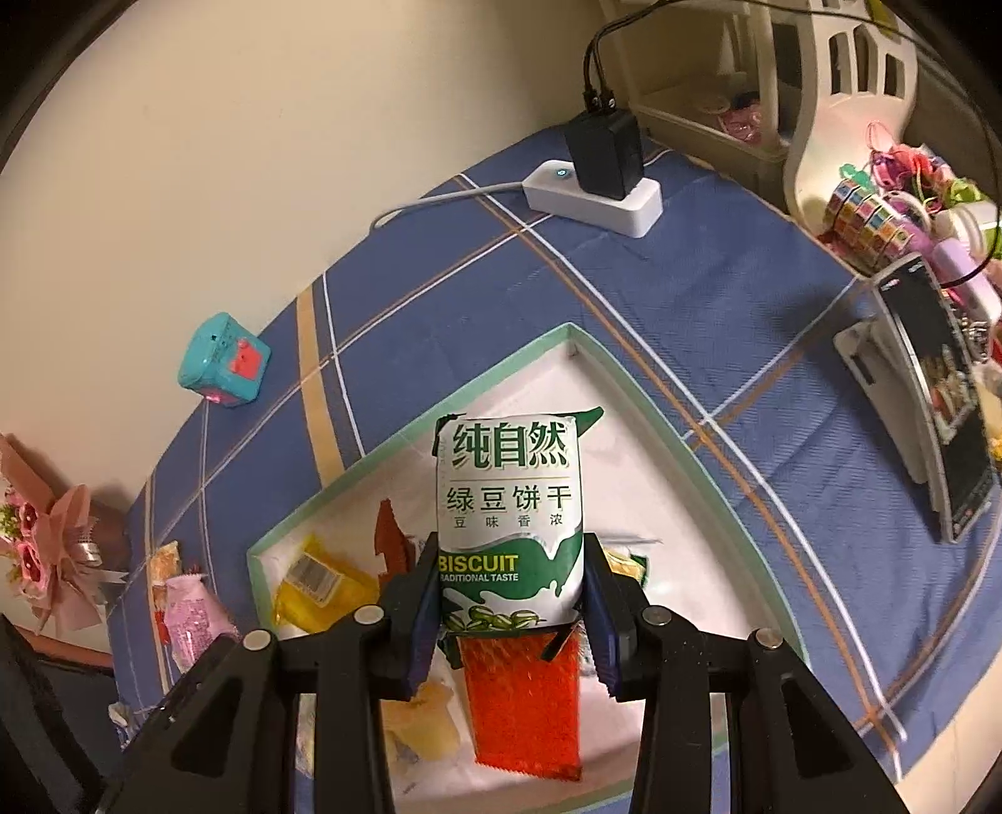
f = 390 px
How big is the green-and-white biscuit packet @ column 509, row 476 along its longest side?
Measured along its longest side, the green-and-white biscuit packet @ column 509, row 476 is about 58 millimetres.
Ignore everything else; how wide is the green-and-white biscuit packet @ column 509, row 476?
Width-wise, the green-and-white biscuit packet @ column 509, row 476 comes in at 38 millimetres.
Depth to the green-and-white biscuit packet @ column 509, row 476, please.
The camera is separated from the green-and-white biscuit packet @ column 509, row 476 by 102 millimetres.
How far away does the yellow packet @ column 321, row 589 sit from the point where this was shot?
The camera is separated from the yellow packet @ column 321, row 589 by 195 millimetres.
